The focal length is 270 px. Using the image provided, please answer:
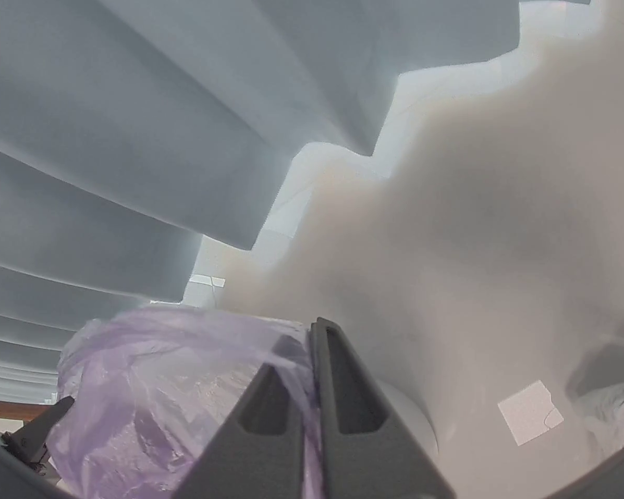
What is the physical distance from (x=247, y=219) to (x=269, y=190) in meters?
0.050

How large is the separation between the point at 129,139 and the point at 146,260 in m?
0.227

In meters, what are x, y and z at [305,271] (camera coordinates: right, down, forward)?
(-0.009, 0.030, 0.367)

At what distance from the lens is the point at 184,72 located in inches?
8.50

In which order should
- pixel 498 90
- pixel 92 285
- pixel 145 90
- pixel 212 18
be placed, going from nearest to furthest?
pixel 212 18 < pixel 145 90 < pixel 498 90 < pixel 92 285

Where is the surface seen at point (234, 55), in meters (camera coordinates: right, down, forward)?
(-0.072, -0.171, 0.197)

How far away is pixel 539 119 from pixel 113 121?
0.443 m

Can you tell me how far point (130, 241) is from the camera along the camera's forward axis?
1.168 feet

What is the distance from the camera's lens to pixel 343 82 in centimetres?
21.3

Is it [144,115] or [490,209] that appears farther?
[490,209]

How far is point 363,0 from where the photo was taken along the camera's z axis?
190 millimetres

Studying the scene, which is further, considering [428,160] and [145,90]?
[428,160]

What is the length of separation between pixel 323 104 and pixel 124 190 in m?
0.213

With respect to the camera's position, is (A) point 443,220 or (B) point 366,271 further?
(B) point 366,271

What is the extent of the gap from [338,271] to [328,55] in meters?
0.243

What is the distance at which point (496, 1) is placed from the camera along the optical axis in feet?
0.520

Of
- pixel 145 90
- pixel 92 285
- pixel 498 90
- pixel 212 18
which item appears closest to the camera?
pixel 212 18

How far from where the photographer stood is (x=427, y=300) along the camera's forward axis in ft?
0.907

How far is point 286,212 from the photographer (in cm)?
40.4

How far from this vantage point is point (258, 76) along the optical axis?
22.6 centimetres

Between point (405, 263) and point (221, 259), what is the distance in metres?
0.315

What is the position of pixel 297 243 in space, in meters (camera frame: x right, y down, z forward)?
(-0.020, -0.008, 0.382)

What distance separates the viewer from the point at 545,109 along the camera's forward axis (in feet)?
0.710
